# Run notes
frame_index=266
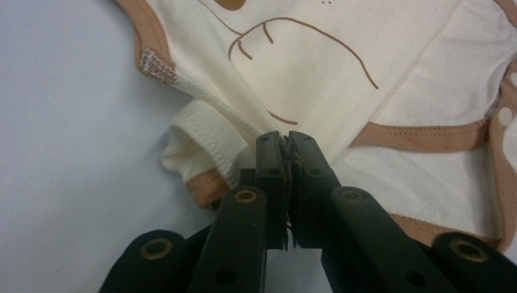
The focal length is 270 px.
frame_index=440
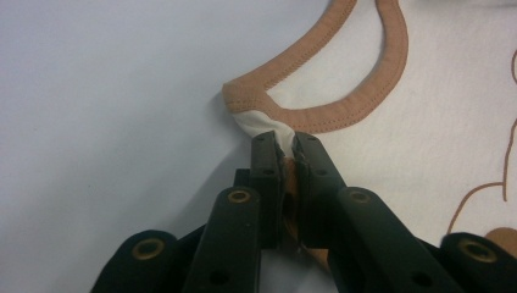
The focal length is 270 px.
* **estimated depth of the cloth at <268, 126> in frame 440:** 3.8 inches
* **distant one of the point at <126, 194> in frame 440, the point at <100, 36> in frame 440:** The point at <100, 36> in frame 440
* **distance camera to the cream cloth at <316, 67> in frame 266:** 5.3 inches
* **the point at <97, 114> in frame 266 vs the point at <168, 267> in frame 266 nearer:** The point at <168, 267> in frame 266
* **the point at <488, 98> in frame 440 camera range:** 5.1 inches
